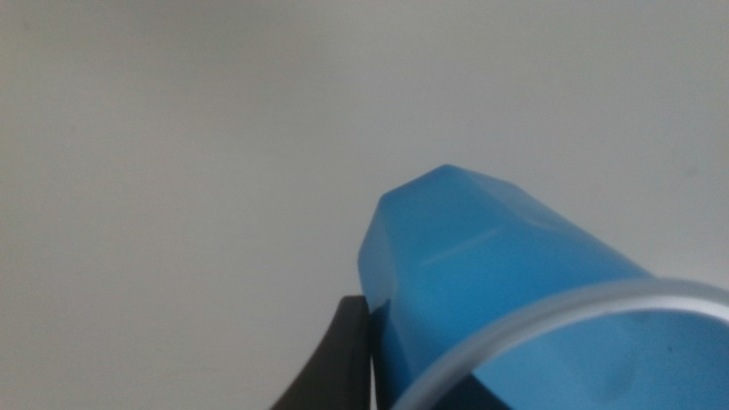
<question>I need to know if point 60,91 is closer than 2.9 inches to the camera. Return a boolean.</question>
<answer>false</answer>
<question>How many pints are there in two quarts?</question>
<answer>Four pints</answer>
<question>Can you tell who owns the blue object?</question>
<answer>No, the photo can't show that</answer>
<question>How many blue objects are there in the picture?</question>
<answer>One</answer>
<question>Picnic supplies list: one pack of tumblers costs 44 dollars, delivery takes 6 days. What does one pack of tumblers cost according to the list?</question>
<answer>One pack of tumblers costs 44 dollars.</answer>
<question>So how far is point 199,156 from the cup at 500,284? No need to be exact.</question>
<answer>roughly 5 inches</answer>
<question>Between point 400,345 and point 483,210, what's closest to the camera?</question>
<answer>point 400,345</answer>
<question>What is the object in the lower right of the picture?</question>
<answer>A blue plastic cup</answer>
